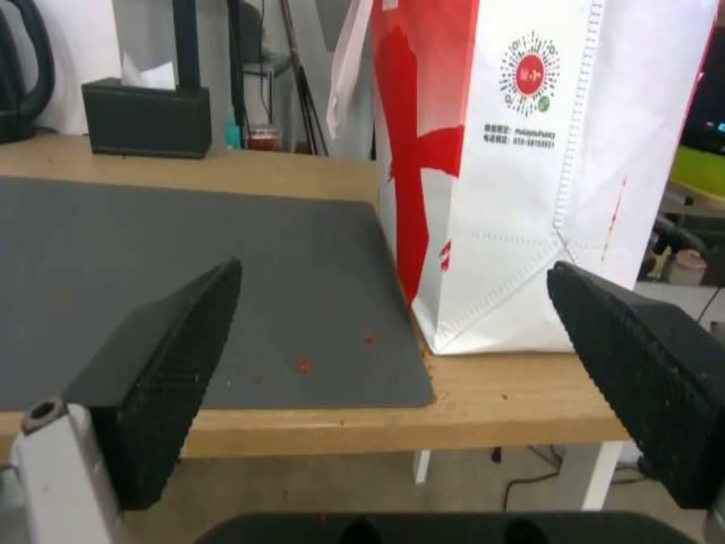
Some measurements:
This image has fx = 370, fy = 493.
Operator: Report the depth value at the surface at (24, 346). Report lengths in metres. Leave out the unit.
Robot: 0.287
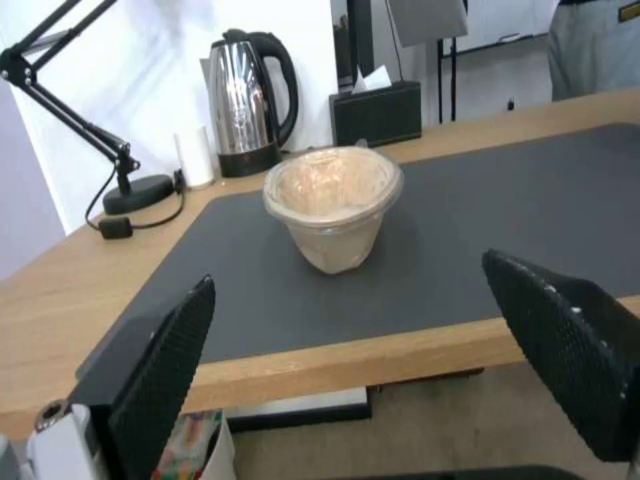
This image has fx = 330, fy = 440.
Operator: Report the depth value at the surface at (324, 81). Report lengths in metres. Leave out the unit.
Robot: 0.775
